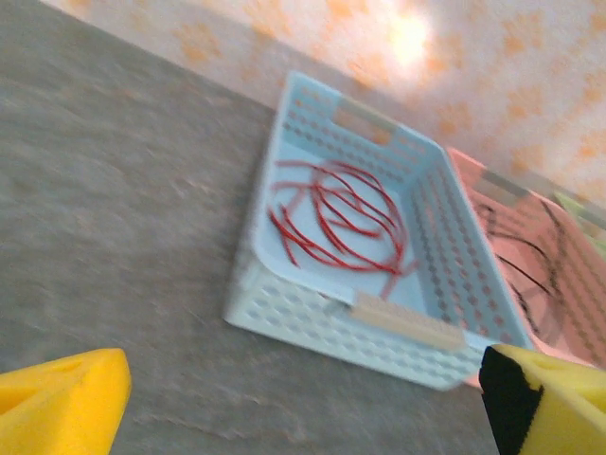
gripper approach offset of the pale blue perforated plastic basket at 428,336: 10.4 cm
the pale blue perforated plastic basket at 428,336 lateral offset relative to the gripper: right 7.5 cm
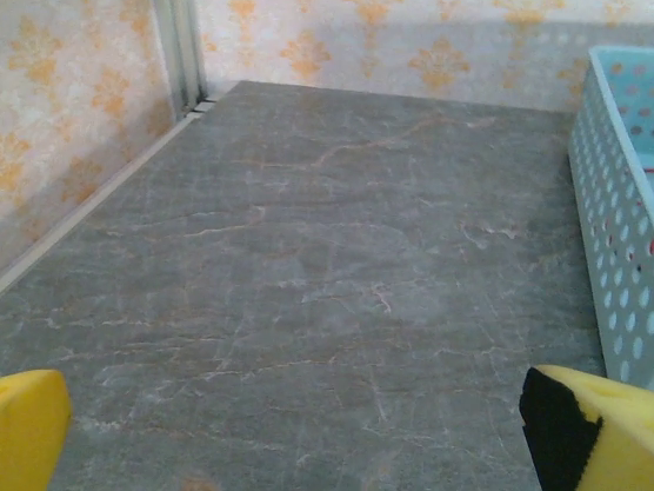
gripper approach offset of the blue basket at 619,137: 17.2 cm
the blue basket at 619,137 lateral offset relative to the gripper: right 17.3 cm
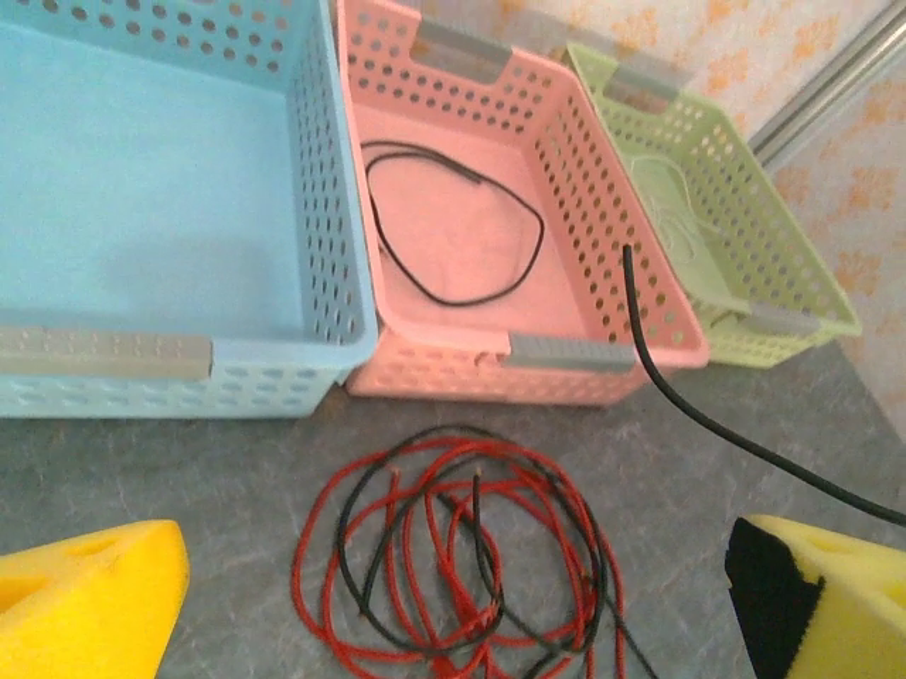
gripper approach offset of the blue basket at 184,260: 22.3 cm
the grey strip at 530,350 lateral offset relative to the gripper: right 3.6 cm
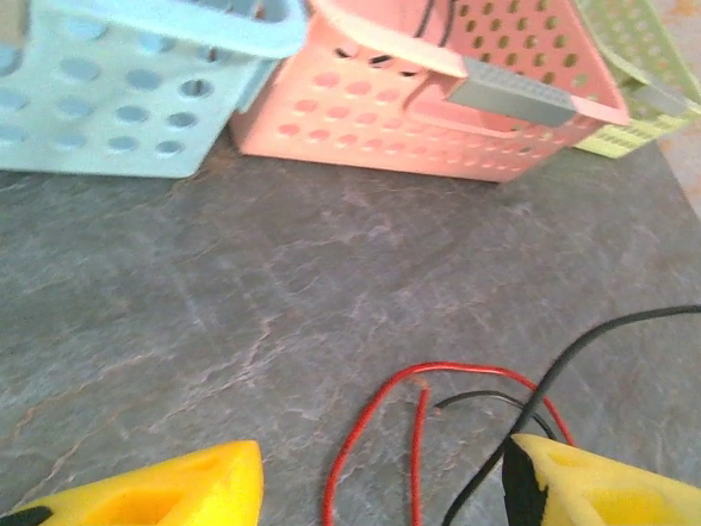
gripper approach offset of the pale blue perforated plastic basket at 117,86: 6.5 cm
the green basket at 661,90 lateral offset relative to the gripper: right 19.2 cm
